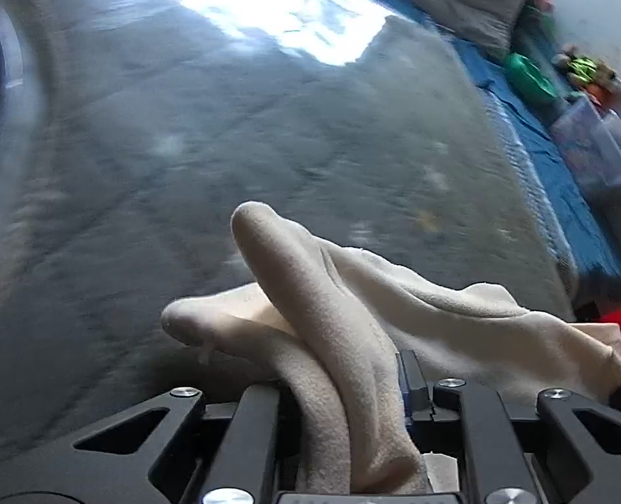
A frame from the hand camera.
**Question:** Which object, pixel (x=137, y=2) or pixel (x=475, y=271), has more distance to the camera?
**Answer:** I think pixel (x=475, y=271).

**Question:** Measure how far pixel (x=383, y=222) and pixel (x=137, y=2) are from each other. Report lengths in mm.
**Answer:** Roughly 238 millimeters.

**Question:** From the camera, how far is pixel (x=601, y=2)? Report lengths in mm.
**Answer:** 2001 millimeters.

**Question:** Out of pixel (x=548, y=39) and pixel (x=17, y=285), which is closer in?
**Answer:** Pixel (x=17, y=285) is closer to the camera.

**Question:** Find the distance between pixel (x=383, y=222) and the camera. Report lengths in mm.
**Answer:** About 339 millimeters from the camera.

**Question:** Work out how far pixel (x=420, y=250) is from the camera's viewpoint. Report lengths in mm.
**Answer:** Estimated at 351 millimeters.

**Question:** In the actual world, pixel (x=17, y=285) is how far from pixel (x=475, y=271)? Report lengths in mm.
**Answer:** Straight line: 330 millimeters.

